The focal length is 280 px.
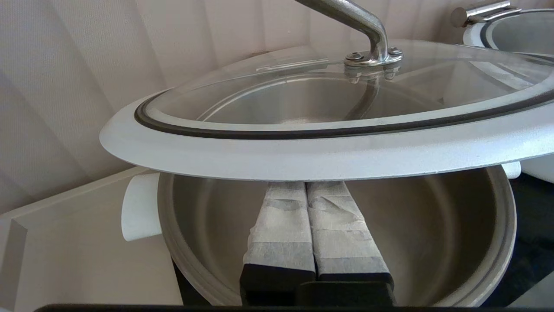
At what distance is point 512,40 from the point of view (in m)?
0.477

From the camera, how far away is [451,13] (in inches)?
19.89

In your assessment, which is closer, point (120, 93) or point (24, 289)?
point (24, 289)

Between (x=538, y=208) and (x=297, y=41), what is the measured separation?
409mm

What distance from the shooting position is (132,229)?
10.22 inches

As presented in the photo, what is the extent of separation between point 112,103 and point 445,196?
0.437 metres

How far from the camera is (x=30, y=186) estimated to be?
40.9 centimetres

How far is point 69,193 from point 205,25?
29.5 centimetres

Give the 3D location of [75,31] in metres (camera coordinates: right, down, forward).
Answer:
(-0.235, -0.150, 0.329)

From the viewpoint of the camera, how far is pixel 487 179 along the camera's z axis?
257 millimetres

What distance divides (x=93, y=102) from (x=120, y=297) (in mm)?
251

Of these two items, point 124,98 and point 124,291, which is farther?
point 124,98

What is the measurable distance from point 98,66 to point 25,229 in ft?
0.749

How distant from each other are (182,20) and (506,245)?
413 millimetres

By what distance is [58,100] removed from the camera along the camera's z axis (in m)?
0.361

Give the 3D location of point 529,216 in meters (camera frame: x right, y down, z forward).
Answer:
(0.324, 0.072, 0.364)

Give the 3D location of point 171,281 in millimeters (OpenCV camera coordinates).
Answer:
(-117, 133, 311)

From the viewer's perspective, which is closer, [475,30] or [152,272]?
[152,272]

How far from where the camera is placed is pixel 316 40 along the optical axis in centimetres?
46.5

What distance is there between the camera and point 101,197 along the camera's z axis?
39.5 centimetres

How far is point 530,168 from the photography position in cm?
36.6
